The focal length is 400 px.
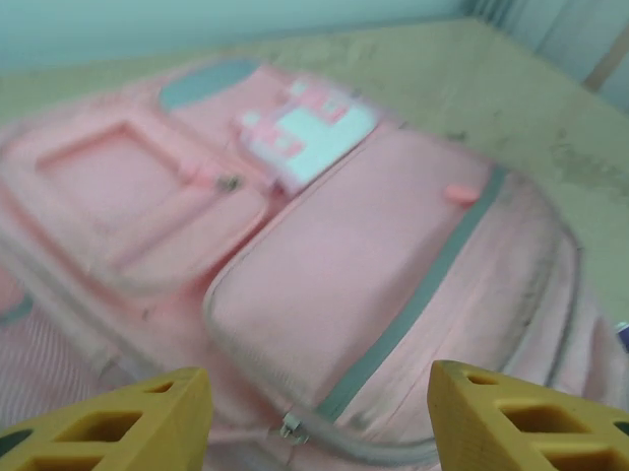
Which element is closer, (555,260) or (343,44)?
(555,260)

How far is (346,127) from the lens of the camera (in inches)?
12.61

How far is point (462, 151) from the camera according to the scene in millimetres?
303

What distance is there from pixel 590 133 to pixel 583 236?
22.1cm

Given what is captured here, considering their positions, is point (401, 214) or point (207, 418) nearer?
point (207, 418)

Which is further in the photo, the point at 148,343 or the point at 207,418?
the point at 148,343

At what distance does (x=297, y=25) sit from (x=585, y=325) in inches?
24.52

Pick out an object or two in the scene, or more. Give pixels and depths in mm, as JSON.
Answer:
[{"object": "student bag", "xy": [378, 269], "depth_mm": 228}]

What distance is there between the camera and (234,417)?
183 millimetres

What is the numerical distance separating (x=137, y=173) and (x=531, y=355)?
10.36 inches

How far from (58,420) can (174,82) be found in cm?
32.0

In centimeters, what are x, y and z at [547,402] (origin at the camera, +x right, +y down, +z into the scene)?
(4.2, 3.0, 7.0)

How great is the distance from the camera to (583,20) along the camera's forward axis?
25.75 inches

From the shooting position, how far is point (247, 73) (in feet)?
1.18

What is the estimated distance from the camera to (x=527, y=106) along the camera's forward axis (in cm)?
56.1

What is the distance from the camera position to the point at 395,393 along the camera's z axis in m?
0.18

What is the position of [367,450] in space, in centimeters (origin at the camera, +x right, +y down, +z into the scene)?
(2.2, 8.8, 16.1)

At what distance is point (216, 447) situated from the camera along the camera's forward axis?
180mm
